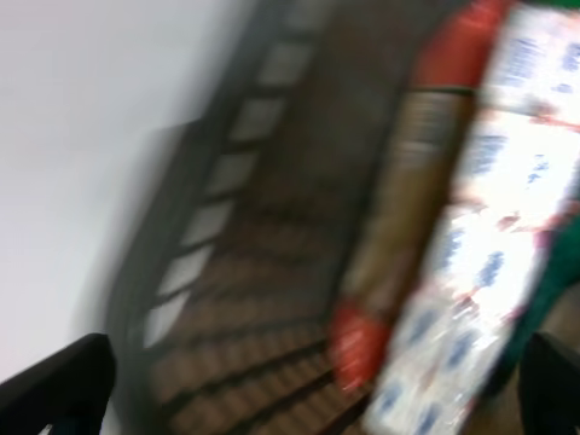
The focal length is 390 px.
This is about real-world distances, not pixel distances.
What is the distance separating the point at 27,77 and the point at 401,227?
336 mm

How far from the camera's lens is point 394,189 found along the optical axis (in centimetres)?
32.8

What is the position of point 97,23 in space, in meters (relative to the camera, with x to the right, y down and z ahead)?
(-0.162, -0.163, 0.323)

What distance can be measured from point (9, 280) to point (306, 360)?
0.885 ft

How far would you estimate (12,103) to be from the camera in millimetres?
323

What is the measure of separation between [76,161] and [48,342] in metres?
0.165

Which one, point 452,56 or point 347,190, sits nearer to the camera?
point 452,56

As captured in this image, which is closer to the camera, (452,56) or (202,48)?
(452,56)

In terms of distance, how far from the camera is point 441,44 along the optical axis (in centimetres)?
31.2

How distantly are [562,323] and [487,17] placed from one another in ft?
0.796

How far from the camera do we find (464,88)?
0.298 metres

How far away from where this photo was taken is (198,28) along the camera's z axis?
12.93 inches

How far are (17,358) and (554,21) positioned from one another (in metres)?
0.488

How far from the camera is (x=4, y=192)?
33.0 centimetres

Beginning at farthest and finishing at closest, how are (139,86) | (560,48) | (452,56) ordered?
(139,86) > (452,56) > (560,48)

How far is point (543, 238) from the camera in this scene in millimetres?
246

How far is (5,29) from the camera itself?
0.318m

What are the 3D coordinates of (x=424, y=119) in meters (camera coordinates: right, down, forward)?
(0.107, -0.078, 0.314)

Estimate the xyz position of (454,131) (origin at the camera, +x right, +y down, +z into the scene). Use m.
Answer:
(0.125, -0.066, 0.301)

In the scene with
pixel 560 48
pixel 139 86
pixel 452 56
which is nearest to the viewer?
pixel 560 48

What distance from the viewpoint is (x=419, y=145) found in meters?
0.315

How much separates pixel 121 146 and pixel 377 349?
0.271 m

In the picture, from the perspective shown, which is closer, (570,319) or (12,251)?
(570,319)
